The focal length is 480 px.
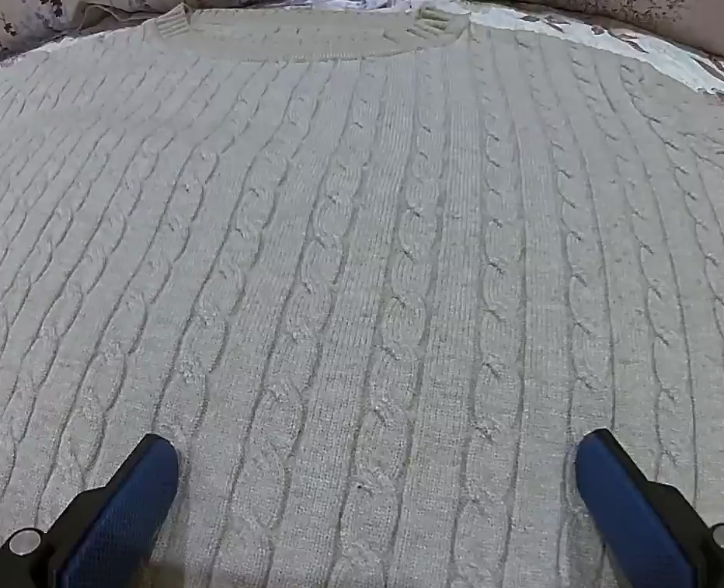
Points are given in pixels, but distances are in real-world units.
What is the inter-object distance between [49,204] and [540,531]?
8.16 inches

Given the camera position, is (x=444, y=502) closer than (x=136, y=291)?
Yes

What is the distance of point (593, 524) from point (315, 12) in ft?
1.09

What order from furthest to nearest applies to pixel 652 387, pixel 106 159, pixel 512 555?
pixel 106 159 > pixel 652 387 > pixel 512 555

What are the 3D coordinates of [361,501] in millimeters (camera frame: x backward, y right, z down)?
(-100, 0, 46)

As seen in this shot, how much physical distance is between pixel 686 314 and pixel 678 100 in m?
0.15

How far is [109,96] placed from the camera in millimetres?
227

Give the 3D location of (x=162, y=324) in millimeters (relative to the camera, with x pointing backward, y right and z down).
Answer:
(-130, -58, 8)

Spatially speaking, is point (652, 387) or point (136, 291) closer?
point (652, 387)

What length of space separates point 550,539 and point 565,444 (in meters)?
0.02

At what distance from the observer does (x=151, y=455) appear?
94 mm

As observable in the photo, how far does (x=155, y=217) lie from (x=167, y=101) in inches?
3.76

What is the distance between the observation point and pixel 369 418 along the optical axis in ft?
0.37

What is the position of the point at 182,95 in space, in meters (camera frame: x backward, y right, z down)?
(-0.220, -0.093, -0.102)

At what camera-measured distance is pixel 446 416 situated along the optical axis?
4.42 inches

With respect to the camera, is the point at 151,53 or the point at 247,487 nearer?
the point at 247,487

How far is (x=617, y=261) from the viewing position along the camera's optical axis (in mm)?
141

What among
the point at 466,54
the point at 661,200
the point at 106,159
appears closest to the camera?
the point at 661,200

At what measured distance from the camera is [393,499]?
0.10 metres

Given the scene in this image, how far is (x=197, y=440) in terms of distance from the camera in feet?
0.36

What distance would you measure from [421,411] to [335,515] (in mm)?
33

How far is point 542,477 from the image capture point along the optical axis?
0.332 feet

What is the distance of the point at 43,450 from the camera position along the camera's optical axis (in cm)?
10.4
